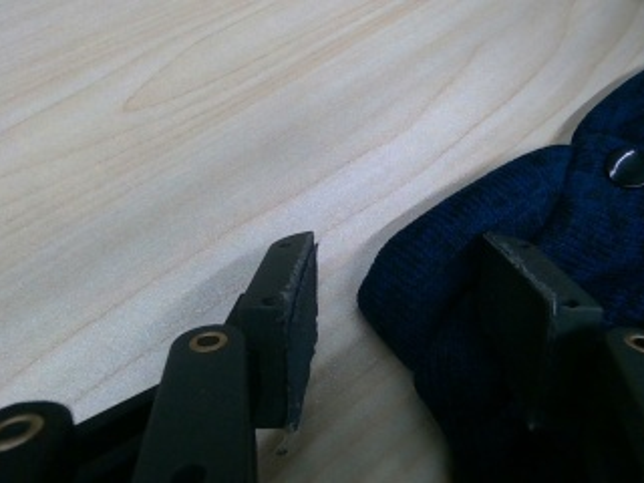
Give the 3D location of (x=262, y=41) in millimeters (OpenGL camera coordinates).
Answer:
(-19, 67, -147)

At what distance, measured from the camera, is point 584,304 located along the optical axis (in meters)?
0.065

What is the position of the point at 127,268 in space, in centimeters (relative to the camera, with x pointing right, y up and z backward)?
(-4.9, -0.7, -11.6)

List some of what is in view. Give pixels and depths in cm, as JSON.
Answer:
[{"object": "snap button", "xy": [630, 166], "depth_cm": 9.6}]

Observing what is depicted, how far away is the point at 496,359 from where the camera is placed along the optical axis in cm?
8.4

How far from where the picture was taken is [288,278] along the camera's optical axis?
3.13 inches

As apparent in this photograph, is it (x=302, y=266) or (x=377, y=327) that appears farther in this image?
(x=377, y=327)

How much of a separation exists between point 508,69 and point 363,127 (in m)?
0.060

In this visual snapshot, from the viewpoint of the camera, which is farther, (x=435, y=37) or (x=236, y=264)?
(x=435, y=37)

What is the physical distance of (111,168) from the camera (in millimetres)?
127

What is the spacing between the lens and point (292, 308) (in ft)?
0.246

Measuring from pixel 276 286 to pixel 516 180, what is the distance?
0.059 m

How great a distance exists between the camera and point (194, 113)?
13.5 centimetres

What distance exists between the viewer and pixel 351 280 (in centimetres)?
11.7

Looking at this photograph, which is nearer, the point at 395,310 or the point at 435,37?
the point at 395,310

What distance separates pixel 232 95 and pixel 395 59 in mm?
56

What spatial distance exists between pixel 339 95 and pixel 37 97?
0.291 feet

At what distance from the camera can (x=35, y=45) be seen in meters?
0.142
